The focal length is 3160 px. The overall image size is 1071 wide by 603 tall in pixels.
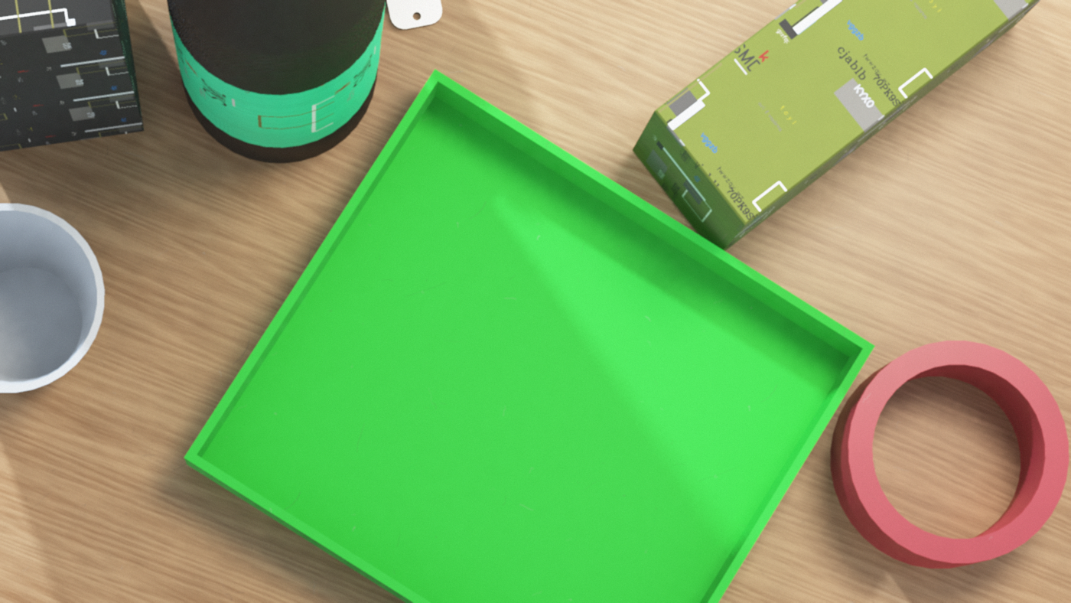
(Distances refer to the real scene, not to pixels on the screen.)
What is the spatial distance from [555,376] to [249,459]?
0.460 feet

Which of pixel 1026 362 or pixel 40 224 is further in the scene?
pixel 1026 362

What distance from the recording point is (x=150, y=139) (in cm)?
141.4

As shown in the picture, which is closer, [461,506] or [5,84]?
[5,84]

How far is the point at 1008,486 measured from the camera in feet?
4.662

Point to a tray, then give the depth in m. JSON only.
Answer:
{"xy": [525, 381], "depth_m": 1.408}

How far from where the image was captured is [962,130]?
4.729 ft

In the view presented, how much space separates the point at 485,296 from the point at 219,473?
0.146 metres

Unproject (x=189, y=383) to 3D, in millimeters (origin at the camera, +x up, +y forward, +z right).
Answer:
(-36, 1400, -153)

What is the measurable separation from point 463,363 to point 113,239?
0.165 meters

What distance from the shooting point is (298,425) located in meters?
1.398

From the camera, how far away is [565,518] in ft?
4.598

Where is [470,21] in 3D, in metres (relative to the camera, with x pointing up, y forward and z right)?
(0.126, 1.431, -0.029)

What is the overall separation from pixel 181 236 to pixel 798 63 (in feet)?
0.939

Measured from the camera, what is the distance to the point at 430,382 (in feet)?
4.610

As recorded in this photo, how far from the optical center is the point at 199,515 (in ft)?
4.570

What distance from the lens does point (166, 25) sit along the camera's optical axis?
1.421 meters
